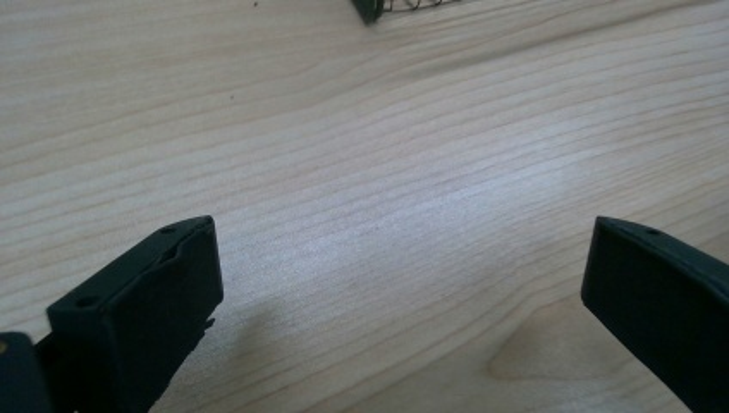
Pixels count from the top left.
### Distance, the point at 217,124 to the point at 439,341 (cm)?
10.9 centimetres

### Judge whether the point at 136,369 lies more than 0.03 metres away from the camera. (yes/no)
Yes

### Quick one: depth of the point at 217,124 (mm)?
140 millimetres

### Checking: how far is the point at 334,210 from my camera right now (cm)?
12.5 centimetres

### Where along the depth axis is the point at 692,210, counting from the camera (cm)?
12.8 centimetres

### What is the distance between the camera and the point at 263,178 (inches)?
5.1 inches

